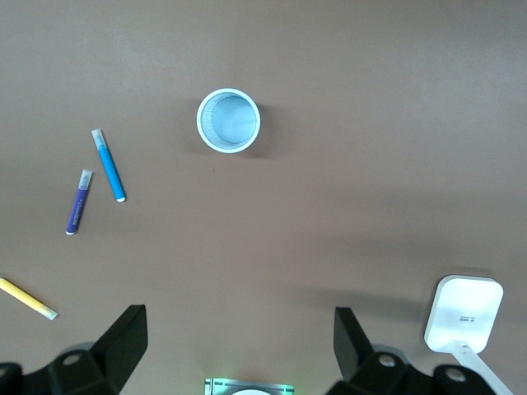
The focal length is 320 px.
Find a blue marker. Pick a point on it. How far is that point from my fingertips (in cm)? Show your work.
Where the fingertips would meet: at (244, 314), depth ≈ 16.4 cm
Blue marker: at (108, 164), depth ≈ 56.5 cm
Forward = object depth − fingertip depth = 56.5 − 16.4 = 40.1 cm
Right of the fingertips ≈ -26.9 cm
Down from the fingertips ≈ -12.0 cm
Distance = √(forward² + right² + down²) = √(40.1² + (-26.9)² + (-12.0)²) = 49.8 cm
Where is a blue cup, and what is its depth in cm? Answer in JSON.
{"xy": [228, 121], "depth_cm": 54.3}
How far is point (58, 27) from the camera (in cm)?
51.7
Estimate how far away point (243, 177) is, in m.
0.574
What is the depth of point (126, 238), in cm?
61.0
